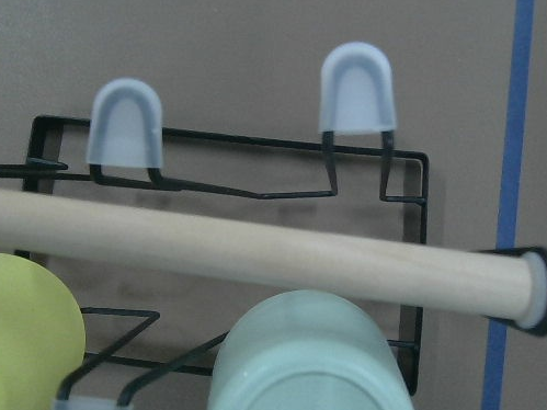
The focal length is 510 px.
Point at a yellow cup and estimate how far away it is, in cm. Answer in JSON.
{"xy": [4, 360], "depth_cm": 14.9}
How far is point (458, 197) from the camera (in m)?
0.291
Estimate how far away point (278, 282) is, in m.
0.117
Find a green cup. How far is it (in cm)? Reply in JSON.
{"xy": [311, 394], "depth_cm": 13.1}
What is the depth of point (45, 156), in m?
0.305
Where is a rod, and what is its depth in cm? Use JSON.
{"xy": [278, 251], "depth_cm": 11.4}
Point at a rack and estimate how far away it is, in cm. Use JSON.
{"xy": [423, 227], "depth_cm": 28.7}
